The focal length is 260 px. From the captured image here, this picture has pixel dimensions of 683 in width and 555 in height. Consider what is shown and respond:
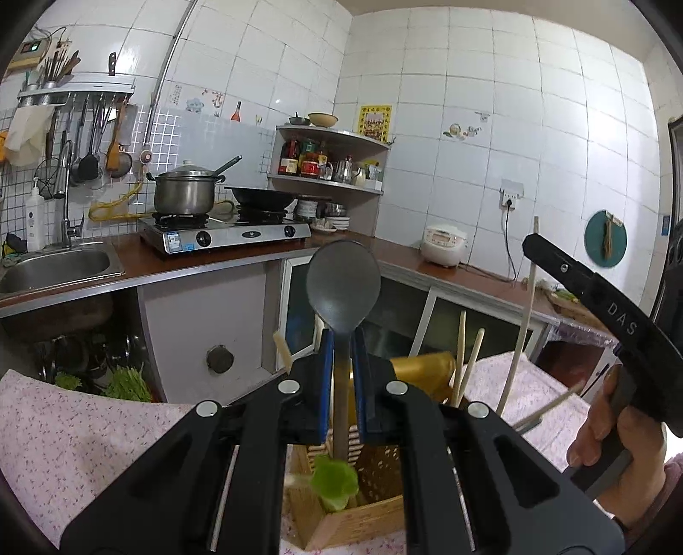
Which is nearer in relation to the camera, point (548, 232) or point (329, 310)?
point (329, 310)

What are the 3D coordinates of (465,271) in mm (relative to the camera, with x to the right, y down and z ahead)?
(647, -5, 1275)

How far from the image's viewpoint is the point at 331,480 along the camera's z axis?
0.256 ft

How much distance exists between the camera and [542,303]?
0.95 m

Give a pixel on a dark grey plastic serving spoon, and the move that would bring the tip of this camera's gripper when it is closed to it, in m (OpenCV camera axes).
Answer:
[344,282], offset (0.002, -0.030, -0.011)

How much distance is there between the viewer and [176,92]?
0.84 meters

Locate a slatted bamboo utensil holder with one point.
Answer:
(363, 517)

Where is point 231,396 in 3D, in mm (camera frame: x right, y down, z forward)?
(-522, 591, 1074)

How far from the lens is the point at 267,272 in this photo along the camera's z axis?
1.09 m

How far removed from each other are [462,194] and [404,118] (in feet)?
2.14

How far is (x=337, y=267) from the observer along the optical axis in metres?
0.12

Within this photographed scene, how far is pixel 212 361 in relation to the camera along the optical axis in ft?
3.06

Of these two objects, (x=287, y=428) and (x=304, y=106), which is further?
(x=304, y=106)

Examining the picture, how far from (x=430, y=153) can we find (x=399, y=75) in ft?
2.21

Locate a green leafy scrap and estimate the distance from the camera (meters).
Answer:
(335, 480), 0.078 meters

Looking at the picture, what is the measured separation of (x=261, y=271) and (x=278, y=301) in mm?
153

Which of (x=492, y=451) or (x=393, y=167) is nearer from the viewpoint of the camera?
(x=492, y=451)

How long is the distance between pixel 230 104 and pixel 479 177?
1488mm

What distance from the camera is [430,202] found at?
155.1 cm

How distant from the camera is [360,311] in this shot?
0.12 meters

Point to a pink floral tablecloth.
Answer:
[86,431]
